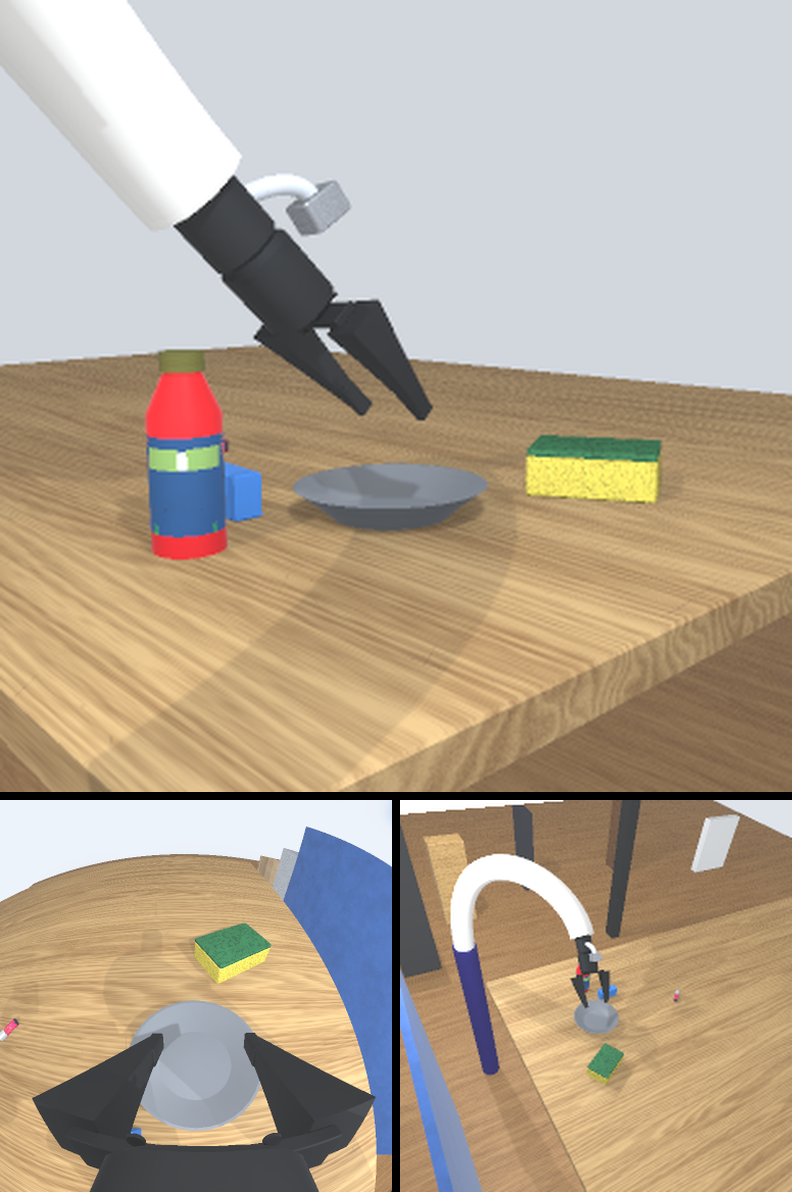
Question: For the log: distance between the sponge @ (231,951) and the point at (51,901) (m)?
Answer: 0.657

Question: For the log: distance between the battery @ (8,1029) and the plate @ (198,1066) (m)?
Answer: 0.320

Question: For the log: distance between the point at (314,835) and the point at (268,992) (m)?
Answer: 0.801

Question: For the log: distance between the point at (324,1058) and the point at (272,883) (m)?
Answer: 1.751

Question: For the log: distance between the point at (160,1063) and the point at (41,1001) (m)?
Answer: 0.238

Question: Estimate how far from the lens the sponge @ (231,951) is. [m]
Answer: 0.257

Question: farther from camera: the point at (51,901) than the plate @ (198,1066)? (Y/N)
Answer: Y

